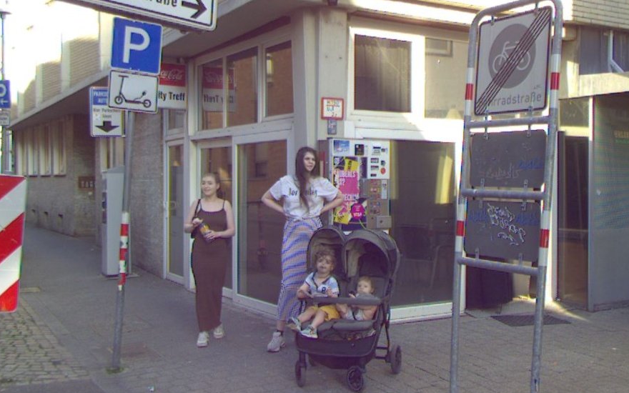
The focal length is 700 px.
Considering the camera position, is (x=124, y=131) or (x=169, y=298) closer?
(x=169, y=298)

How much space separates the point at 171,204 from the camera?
10.6 meters

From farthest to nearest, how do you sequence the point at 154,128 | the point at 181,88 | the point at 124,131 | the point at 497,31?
the point at 124,131 > the point at 154,128 > the point at 181,88 > the point at 497,31

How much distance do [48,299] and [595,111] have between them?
702 cm

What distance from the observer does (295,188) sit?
628 cm

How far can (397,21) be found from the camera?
7485mm

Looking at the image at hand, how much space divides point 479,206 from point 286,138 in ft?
10.6

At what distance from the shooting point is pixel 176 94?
959 centimetres

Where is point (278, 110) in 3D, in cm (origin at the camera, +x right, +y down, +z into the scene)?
(-39, -89, 756)

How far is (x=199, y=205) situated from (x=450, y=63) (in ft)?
9.81

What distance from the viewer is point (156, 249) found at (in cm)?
1062

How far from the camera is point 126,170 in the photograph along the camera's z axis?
12.1 meters

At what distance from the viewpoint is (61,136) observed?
61.7ft

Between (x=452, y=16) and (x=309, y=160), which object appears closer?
(x=452, y=16)

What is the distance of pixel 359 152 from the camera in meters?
6.72

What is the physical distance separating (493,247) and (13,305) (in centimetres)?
650

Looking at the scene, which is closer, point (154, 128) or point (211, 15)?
point (211, 15)

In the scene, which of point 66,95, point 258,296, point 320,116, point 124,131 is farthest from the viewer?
point 66,95

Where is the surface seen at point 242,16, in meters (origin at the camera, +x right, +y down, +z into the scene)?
(-0.66, -1.58, 6.38)

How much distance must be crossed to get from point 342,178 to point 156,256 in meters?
4.96

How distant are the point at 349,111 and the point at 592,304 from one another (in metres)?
3.73

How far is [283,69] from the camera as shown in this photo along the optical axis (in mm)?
7474

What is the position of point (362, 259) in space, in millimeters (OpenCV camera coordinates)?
(385, 485, 5737)
